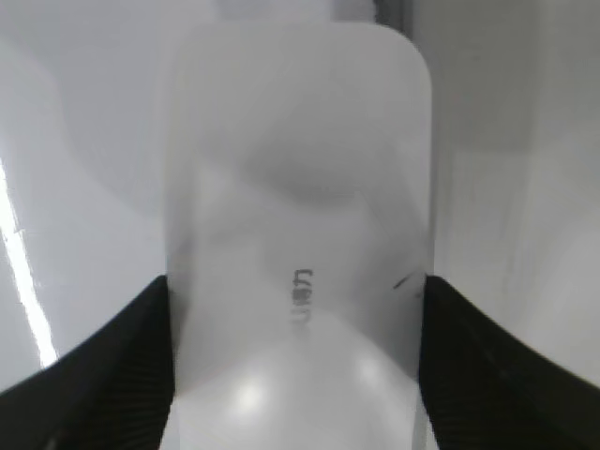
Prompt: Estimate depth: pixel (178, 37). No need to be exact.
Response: The estimated depth of pixel (178, 37) from the camera is 18 cm.

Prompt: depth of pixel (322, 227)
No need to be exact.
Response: The range from the camera to pixel (322, 227) is 11 cm.

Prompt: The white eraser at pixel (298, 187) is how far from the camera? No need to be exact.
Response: The white eraser at pixel (298, 187) lies at roughly 10 cm from the camera.

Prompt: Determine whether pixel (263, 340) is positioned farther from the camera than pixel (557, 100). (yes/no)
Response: No

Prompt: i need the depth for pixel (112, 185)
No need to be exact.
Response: The depth at pixel (112, 185) is 19 cm.

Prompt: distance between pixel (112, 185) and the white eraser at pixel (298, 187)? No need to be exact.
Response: The distance of pixel (112, 185) from the white eraser at pixel (298, 187) is about 12 cm.

